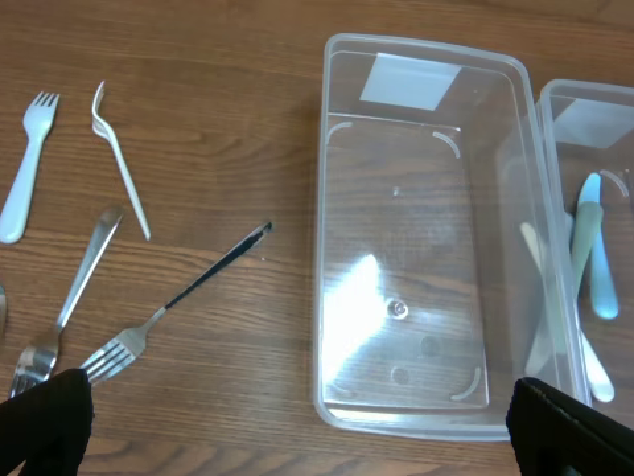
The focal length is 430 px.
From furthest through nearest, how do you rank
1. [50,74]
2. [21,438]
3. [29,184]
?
[50,74] → [29,184] → [21,438]

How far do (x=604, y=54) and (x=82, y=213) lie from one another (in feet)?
2.11

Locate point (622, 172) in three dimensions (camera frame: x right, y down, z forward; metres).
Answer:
(0.346, -0.074, 0.494)

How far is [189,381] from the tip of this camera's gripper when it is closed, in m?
0.28

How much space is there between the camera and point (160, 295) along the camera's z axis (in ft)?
1.20

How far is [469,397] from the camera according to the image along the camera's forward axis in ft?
1.25

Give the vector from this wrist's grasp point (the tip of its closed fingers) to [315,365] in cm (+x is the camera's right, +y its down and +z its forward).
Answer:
(0.2, 6.9, 25.2)

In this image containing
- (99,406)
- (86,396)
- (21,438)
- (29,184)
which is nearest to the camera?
(21,438)

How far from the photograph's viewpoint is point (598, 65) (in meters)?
0.55

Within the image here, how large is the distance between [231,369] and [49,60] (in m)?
0.36

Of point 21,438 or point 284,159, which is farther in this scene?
point 284,159

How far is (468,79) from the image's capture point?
41.0cm

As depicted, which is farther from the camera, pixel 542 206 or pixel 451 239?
pixel 451 239

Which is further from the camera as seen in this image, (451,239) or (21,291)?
(451,239)

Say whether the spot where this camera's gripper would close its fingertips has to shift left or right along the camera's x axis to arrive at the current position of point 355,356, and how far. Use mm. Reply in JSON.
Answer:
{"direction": "right", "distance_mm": 38}

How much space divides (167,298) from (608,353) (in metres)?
0.42

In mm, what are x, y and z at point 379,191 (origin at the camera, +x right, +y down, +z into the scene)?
(63, -47, 437)

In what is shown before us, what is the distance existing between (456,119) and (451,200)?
0.09 meters

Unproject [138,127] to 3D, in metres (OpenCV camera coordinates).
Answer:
(-0.177, -0.109, 0.417)

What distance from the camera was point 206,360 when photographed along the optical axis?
35.5cm

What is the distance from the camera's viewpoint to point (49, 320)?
1.129 feet

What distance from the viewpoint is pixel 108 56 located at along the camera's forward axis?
17.33 inches

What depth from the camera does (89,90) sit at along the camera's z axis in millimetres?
422

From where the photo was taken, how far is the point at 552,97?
393mm

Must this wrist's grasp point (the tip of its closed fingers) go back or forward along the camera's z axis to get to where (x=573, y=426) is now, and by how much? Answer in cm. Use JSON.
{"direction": "back", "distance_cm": 2.0}

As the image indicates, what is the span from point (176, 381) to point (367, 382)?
0.16 metres

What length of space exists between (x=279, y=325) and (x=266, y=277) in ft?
0.15
